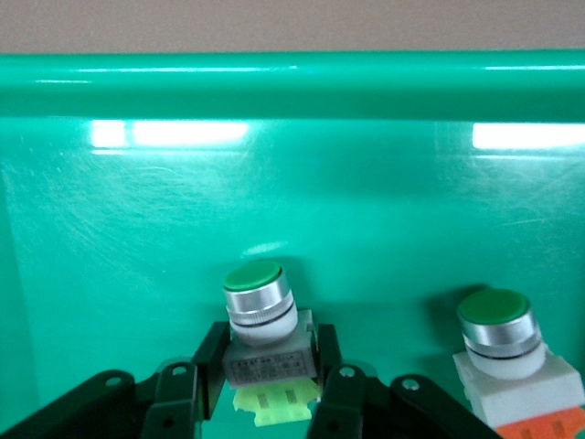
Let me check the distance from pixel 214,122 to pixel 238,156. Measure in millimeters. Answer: 17 millimeters
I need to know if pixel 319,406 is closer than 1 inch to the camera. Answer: No
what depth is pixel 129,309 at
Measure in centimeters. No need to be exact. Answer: 17 centimeters
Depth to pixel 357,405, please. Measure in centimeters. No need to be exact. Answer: 10 centimeters
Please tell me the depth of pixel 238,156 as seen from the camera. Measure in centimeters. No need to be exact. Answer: 15 centimeters
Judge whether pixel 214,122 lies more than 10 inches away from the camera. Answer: No
